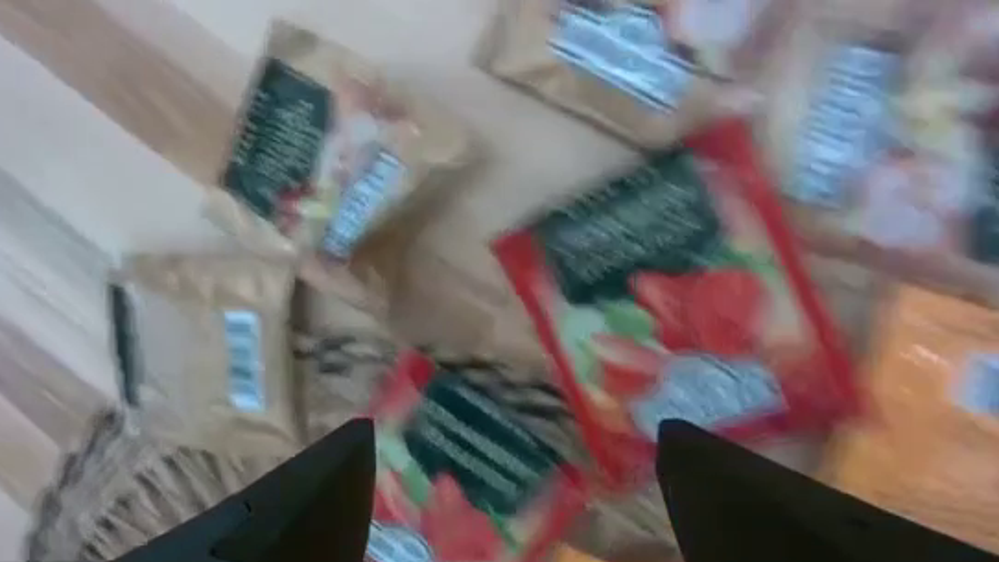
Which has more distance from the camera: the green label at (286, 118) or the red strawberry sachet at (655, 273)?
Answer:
The green label is farther.
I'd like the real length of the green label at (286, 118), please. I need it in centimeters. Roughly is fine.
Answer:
4 cm end to end.
